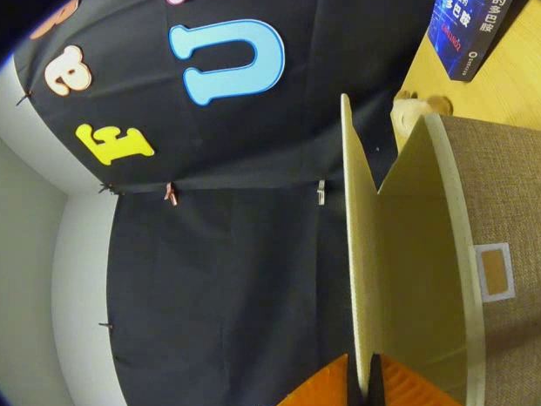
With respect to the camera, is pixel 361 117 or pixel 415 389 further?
pixel 361 117

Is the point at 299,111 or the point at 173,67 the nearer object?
the point at 173,67

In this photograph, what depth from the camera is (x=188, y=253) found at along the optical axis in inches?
48.09

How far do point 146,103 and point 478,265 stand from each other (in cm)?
106.7

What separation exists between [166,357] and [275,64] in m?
1.283

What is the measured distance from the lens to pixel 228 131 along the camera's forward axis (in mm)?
1058

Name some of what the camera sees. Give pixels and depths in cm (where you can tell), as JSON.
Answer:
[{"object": "dark blue book", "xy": [473, 11]}, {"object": "box", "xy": [538, 264], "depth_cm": 11.8}]

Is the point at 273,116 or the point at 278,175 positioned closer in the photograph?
the point at 273,116

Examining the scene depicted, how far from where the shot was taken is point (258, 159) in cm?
121.4

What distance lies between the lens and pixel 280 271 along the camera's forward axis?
110.3 cm

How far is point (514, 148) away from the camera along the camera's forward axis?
15.9 cm

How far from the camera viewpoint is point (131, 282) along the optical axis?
1.202m

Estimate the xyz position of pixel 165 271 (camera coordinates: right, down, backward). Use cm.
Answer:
(-48.7, 32.0, -119.9)

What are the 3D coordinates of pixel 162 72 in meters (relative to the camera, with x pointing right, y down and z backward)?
(-0.377, -0.465, -0.766)

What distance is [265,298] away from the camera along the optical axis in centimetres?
106.5

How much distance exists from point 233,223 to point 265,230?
152 millimetres

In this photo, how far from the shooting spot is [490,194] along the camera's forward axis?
0.144m

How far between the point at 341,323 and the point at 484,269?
0.951 m
